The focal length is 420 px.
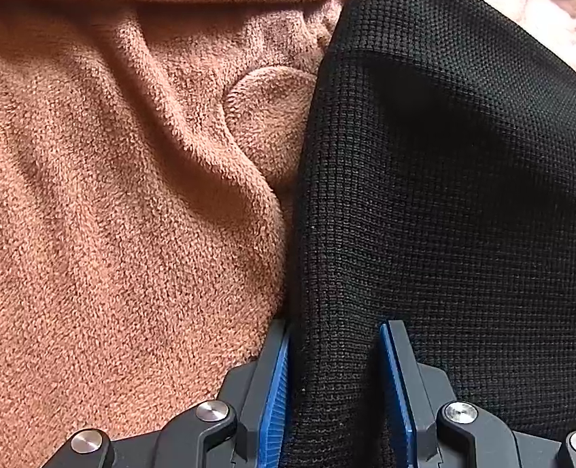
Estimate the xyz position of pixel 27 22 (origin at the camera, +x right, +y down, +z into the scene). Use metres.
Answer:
(-0.089, -0.069, 0.106)

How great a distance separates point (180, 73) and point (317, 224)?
0.07 metres

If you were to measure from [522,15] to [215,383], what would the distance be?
339 mm

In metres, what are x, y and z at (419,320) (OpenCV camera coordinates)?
(0.040, 0.027, 0.123)

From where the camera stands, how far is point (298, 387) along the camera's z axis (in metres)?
0.10

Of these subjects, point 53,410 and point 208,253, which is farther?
point 208,253

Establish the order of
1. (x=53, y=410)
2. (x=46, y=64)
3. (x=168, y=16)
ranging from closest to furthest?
(x=53, y=410) → (x=46, y=64) → (x=168, y=16)

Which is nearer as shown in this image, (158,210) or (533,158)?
(158,210)

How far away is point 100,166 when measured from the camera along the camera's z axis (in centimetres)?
11.2

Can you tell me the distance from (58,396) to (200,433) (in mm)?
45

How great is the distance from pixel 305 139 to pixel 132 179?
0.05 metres

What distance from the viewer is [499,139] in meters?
0.14

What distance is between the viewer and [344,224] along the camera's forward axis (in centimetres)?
11.9

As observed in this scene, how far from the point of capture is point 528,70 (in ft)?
0.55

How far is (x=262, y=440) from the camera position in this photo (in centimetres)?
7.4

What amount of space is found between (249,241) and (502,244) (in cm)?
8.9

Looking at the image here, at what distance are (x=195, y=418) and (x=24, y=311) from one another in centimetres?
5.5

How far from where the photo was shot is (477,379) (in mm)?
120

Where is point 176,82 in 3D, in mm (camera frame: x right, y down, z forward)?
(-37, -48, 126)

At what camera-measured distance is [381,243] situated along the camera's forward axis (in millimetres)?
124

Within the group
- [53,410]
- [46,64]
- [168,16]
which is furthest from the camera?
[168,16]

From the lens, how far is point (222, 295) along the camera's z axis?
0.12 m

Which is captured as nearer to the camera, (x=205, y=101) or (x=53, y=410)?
(x=53, y=410)
